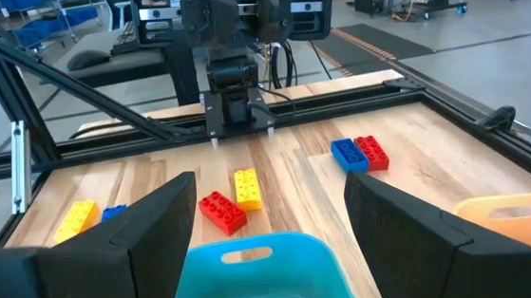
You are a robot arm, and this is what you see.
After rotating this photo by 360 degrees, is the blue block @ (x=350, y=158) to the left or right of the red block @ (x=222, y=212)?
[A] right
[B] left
[A]
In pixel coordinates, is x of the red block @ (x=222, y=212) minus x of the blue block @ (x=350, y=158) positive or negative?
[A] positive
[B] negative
[B]
